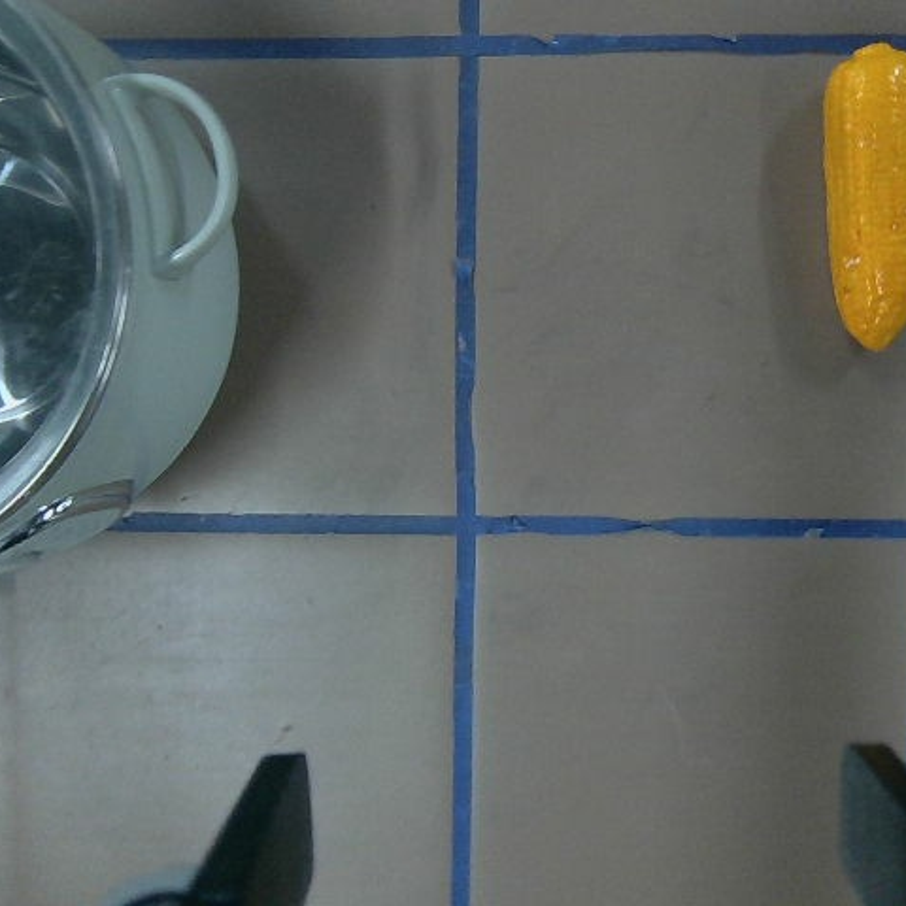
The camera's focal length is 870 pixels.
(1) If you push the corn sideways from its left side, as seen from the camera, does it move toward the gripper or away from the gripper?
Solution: away from the gripper
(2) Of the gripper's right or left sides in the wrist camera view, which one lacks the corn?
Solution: left
